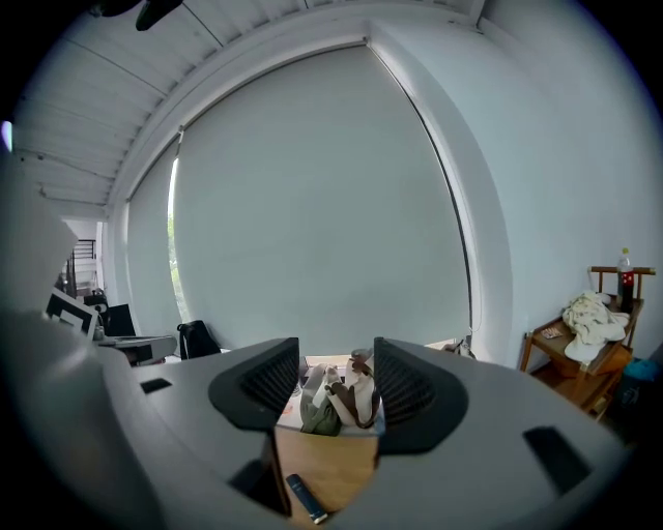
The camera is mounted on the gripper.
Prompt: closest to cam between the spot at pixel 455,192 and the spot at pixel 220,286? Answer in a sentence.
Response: That would be the spot at pixel 455,192.

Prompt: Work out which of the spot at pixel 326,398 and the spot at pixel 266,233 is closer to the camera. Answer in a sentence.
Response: Pretty sure it's the spot at pixel 326,398.

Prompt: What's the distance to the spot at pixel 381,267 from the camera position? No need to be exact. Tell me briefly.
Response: Roughly 0.59 m.

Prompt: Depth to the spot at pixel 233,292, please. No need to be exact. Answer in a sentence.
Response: I'd estimate 0.74 m.

